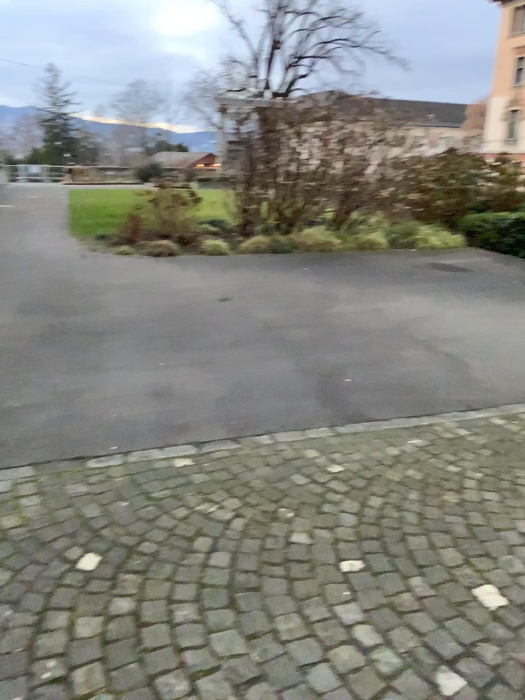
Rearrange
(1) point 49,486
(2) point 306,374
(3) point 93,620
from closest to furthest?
1. (3) point 93,620
2. (1) point 49,486
3. (2) point 306,374

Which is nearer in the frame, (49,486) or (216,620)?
(216,620)

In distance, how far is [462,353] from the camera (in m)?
4.82

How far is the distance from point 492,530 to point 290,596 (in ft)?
3.23

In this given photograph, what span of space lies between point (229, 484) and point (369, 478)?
0.69 m

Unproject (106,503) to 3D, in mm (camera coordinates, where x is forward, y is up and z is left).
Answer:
(2607, -722, 694)

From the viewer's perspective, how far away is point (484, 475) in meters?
2.92

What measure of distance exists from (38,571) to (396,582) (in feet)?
4.40

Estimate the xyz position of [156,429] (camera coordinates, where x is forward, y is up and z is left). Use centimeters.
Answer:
(333, -50, 61)

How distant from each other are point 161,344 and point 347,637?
10.8ft

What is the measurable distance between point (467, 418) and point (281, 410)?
115cm

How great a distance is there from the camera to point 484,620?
2.01 metres

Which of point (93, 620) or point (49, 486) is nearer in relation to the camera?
point (93, 620)

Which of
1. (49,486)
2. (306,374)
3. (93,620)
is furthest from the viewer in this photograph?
(306,374)

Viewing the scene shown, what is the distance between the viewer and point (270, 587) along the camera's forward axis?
213 centimetres

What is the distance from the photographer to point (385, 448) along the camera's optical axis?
126 inches

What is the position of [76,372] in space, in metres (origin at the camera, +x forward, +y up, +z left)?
(4.19, -0.21, 1.33)

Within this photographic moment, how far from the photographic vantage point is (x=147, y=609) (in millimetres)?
2008

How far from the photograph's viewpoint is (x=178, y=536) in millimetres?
2398

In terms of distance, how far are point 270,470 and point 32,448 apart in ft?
4.17

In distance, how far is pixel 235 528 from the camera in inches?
96.8

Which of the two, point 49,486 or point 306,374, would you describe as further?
point 306,374

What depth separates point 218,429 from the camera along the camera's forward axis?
3.35 meters
